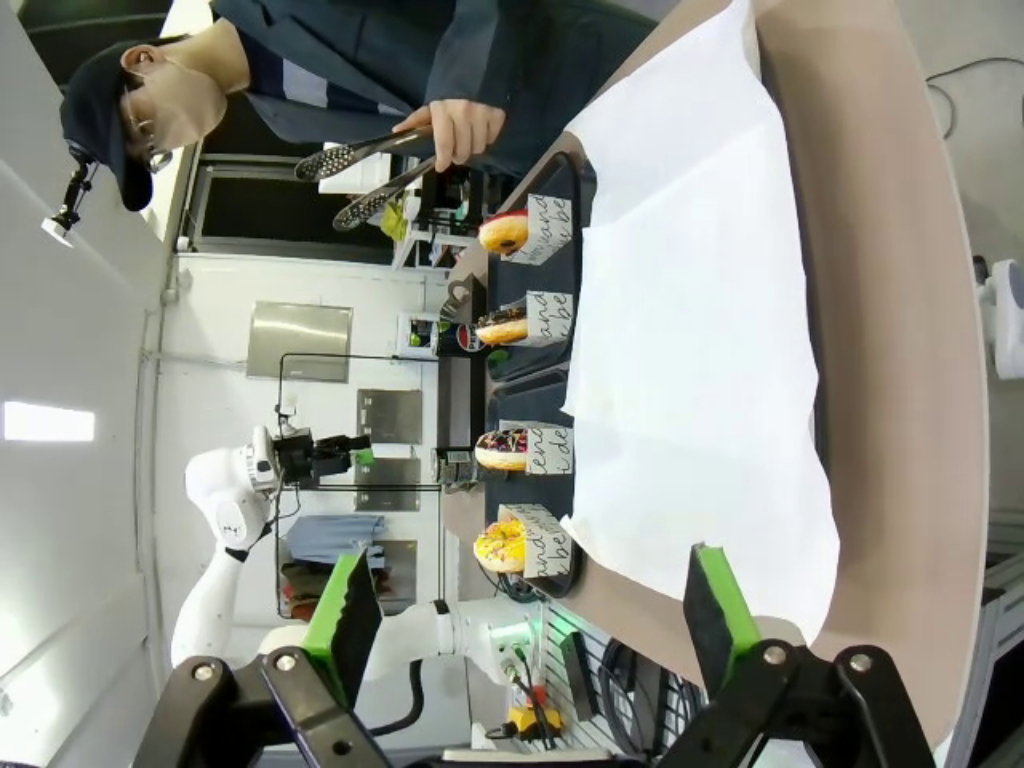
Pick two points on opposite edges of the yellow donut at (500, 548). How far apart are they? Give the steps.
Real size ≈ 5.6 cm
Edges: (500, 522), (500, 572)
Size in pixels = 572 − 522 = 50 px
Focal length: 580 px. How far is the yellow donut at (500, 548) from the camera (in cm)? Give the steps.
Depth = focal length × real size ÷ size in pixels = 580 × 5.6 ÷ 50 = 65.0 cm
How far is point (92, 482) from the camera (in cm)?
278.0
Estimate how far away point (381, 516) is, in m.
4.067
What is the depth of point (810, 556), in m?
0.268
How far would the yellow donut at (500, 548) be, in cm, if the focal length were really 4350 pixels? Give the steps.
Depth = focal length × real size ÷ size in pixels = 4350 × 5.6 ÷ 50 = 487.2 cm
